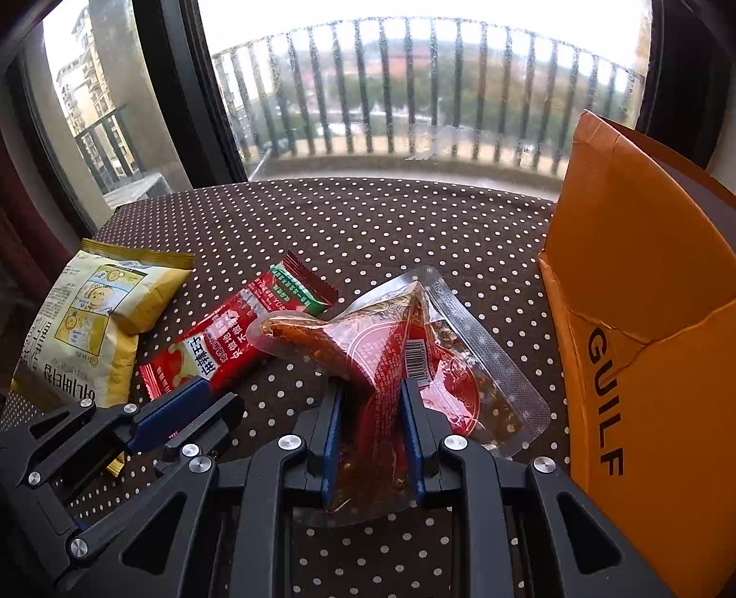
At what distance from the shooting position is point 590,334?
0.392 ft

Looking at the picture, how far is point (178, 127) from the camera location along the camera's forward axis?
35.2cm

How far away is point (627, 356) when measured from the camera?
8.7 centimetres

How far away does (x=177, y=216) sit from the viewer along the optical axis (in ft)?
0.900

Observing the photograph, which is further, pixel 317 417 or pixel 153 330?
pixel 153 330

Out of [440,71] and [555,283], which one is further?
[440,71]

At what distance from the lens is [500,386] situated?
0.130 metres

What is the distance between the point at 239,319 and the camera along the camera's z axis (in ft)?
0.527

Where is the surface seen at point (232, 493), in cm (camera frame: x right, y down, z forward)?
(-3.6, 5.0, 5.8)

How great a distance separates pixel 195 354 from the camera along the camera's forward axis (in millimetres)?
148

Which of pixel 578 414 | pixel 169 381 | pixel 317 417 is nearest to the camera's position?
pixel 317 417

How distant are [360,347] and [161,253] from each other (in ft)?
0.611

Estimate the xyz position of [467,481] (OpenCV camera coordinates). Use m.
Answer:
(0.024, 0.044, 0.059)

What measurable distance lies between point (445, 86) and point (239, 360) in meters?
0.419

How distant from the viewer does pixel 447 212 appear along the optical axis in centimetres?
22.4

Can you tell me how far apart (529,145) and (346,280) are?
0.384 metres

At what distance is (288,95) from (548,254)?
16.99 inches

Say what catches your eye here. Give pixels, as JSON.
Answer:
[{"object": "orange cardboard box", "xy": [659, 319]}]
